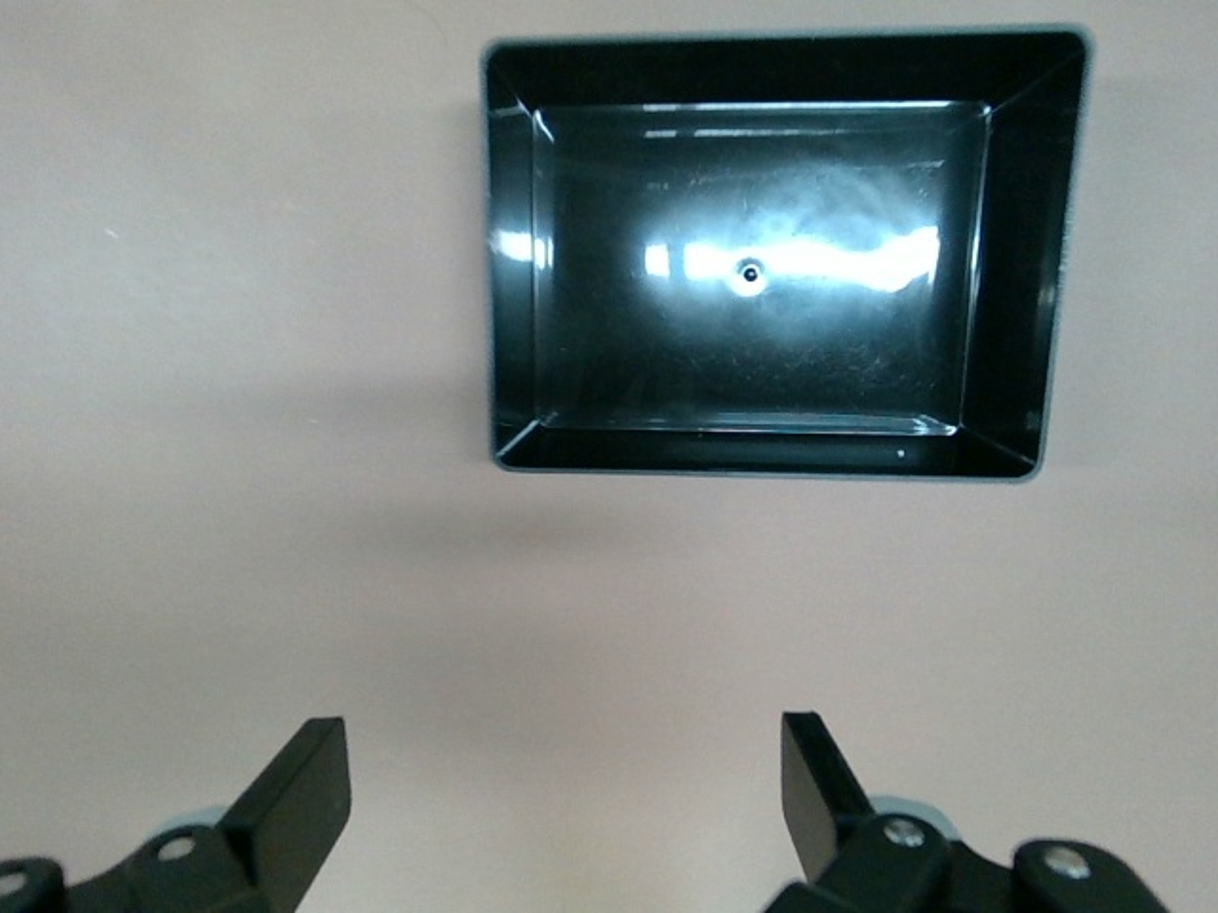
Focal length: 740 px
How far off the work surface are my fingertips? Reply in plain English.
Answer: To bring its tips level with the work surface, the hand must descend 37.7 centimetres.
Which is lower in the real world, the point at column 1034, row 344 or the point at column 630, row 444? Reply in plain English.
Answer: The one that's lower is the point at column 630, row 444.
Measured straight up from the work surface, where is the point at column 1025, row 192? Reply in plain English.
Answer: Measured up from the work surface, the point at column 1025, row 192 is at 4.1 centimetres.
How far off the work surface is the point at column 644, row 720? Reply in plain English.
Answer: Relative to the work surface, the height of the point at column 644, row 720 is 0.0 centimetres.
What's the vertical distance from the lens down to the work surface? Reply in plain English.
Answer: The lens's height over the work surface is 52.5 centimetres.
